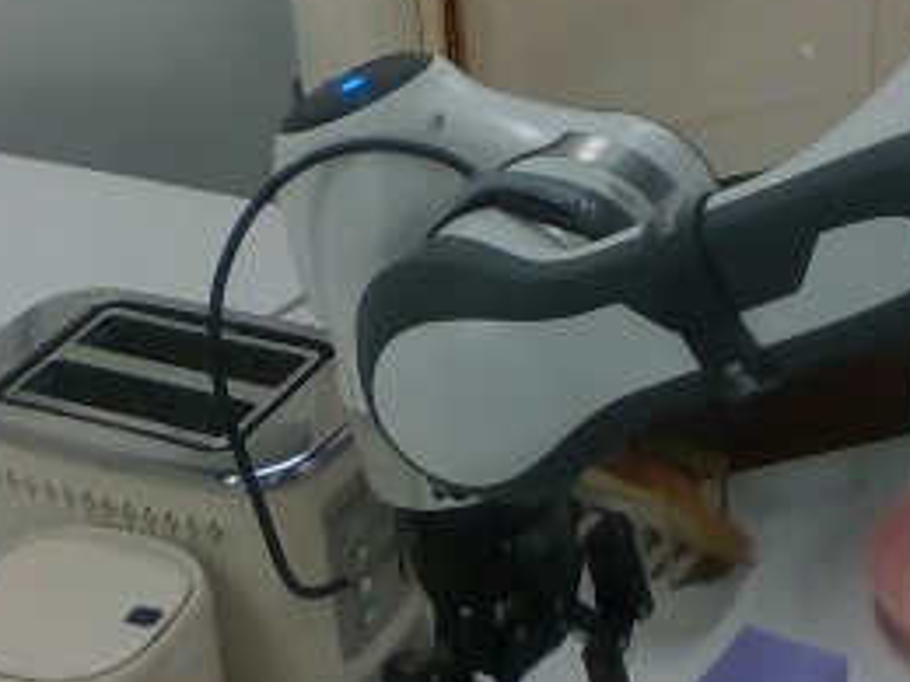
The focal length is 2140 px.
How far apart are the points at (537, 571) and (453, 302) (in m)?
0.218
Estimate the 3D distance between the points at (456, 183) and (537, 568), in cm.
18.3
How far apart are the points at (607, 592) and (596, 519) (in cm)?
4.8
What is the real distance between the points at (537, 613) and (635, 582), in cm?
6.4
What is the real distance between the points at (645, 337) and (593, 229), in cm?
7.4
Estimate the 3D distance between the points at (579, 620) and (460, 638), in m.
0.066
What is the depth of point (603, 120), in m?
0.817
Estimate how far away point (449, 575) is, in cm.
91.5
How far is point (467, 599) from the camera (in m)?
0.920
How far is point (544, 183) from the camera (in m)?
0.780
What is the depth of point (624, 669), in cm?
100.7
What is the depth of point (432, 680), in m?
0.916
